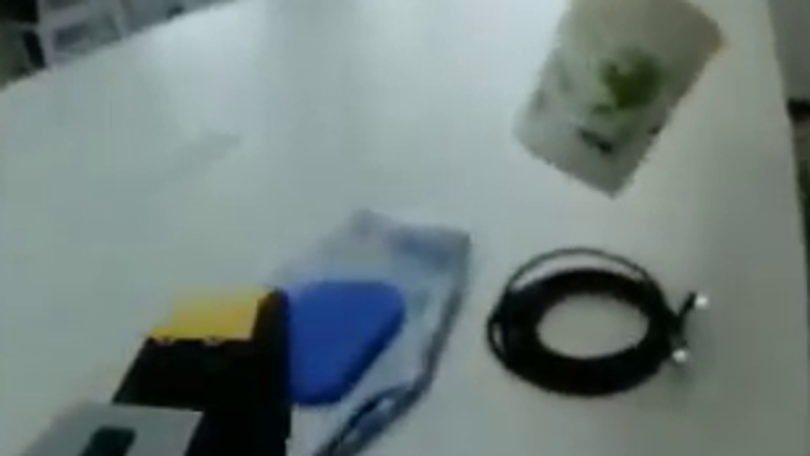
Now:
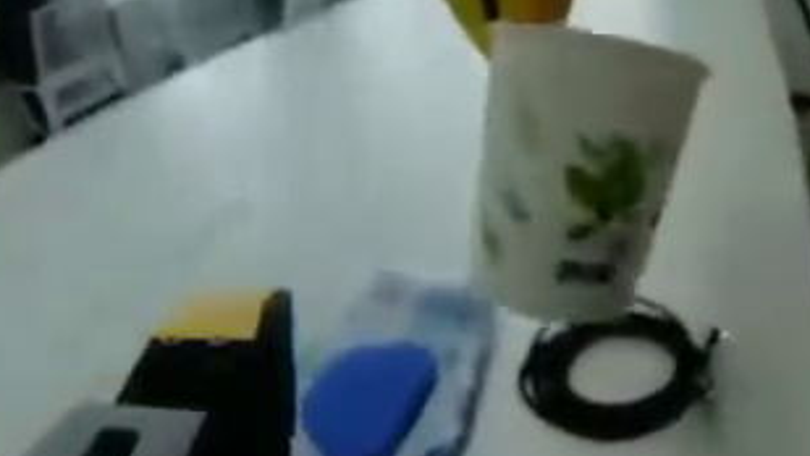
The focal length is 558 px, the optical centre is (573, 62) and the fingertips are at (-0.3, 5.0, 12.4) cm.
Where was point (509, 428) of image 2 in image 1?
[473, 375]
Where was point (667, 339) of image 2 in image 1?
[641, 301]
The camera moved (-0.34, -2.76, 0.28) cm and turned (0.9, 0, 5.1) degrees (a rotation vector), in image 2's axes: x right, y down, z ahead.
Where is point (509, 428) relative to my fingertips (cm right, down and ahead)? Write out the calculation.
Match in image 1: (473, 375)
Lens distortion: too large to triangulate
Depth by eye ≈ 27.9 cm
Right of the camera ≈ -3.8 cm
Down from the camera ≈ 21.8 cm
From the fingertips = (right, down, depth) − fingertips = (-3.8, 21.8, 27.9) − (-0.3, 5.0, 12.4) = (-3.5, 16.8, 15.5) cm
Between the fingers? no
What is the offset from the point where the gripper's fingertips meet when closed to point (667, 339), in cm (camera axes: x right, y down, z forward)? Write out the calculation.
Match in image 1: (641, 301)
Lens distortion: too large to triangulate
Depth by eye ≈ 33.1 cm
Right of the camera ≈ 6.2 cm
Down from the camera ≈ 18.2 cm
From the fingertips = (right, down, depth) − fingertips = (6.2, 18.2, 33.1) − (-0.3, 5.0, 12.4) = (6.5, 13.2, 20.7) cm
Between the fingers? no
